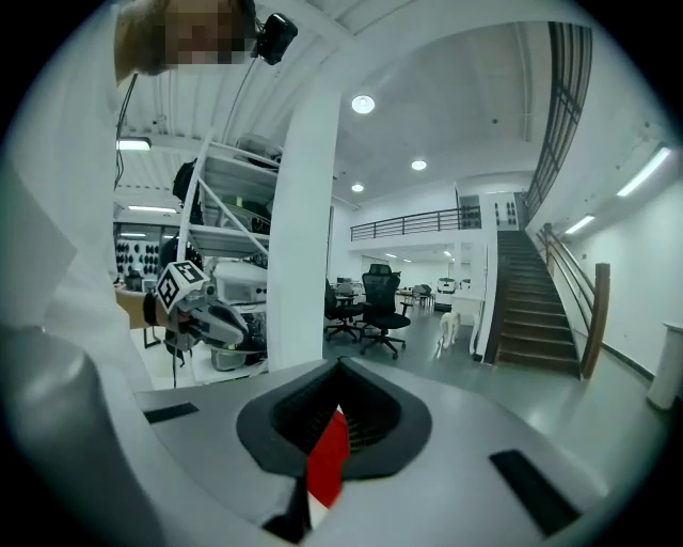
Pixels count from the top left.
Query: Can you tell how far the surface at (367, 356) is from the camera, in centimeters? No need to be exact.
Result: 182 cm
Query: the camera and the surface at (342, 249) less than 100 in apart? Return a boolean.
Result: false
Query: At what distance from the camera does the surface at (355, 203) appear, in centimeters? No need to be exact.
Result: 767 cm
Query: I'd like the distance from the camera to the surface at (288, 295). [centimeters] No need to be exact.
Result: 73 cm
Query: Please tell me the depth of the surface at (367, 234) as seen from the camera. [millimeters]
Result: 7169 mm
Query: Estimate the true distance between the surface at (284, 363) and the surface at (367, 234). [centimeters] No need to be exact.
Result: 707 cm
